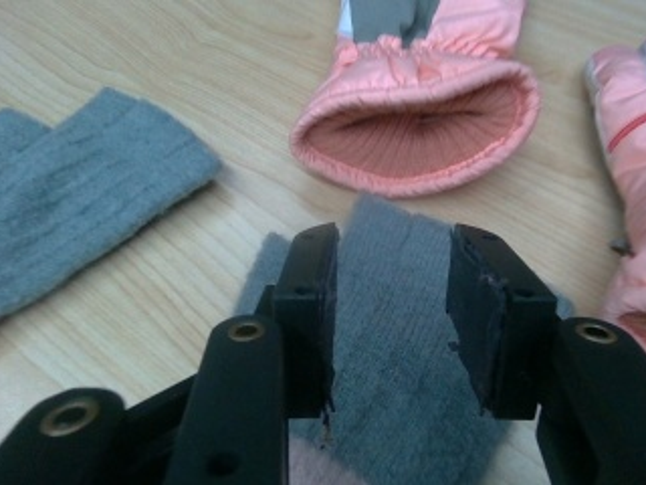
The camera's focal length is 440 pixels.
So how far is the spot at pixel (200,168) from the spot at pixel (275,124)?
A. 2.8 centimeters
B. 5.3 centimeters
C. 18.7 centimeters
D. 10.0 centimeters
B. 5.3 centimeters
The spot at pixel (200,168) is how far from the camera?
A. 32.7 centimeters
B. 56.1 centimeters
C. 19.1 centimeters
C. 19.1 centimeters
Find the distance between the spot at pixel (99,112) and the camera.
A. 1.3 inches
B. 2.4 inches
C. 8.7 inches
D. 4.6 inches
C. 8.7 inches
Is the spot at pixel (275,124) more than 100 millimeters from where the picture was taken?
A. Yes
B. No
A. Yes
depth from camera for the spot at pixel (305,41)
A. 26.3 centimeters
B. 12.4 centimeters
A. 26.3 centimeters
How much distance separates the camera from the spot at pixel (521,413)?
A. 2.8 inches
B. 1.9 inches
A. 2.8 inches
